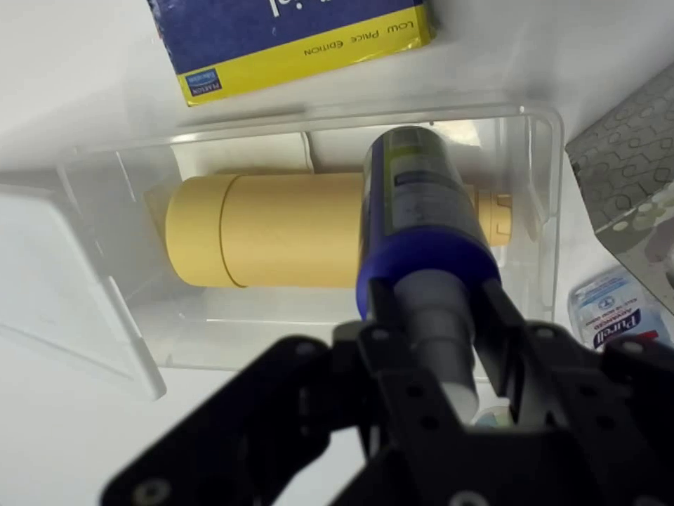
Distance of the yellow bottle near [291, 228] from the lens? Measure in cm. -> Approx. 37 centimeters.
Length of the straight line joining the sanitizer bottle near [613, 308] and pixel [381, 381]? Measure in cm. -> Approx. 34 centimeters.
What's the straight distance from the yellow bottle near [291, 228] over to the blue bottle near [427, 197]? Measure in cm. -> Approx. 19 centimeters.
